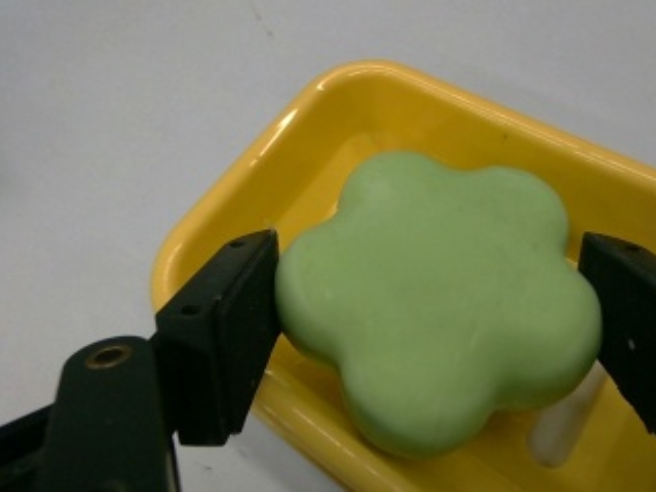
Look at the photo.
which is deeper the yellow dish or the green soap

The yellow dish

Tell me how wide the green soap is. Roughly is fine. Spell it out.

Fifty millimetres

